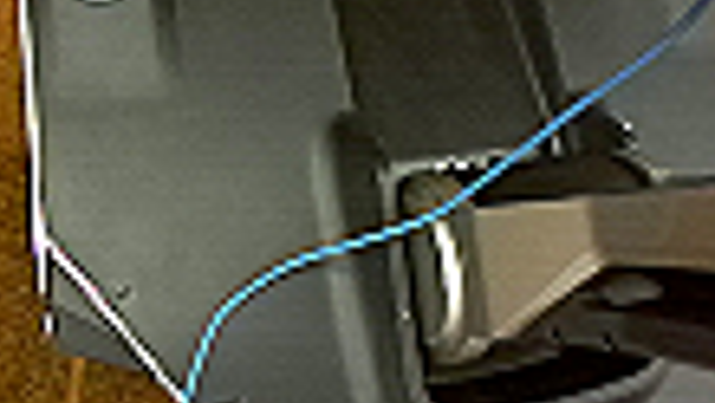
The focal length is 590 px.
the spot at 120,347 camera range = 38 cm
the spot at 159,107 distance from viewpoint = 40 cm
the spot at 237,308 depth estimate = 39 cm
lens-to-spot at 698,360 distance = 29 cm
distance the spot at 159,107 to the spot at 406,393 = 26 cm
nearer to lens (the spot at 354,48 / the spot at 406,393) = the spot at 406,393
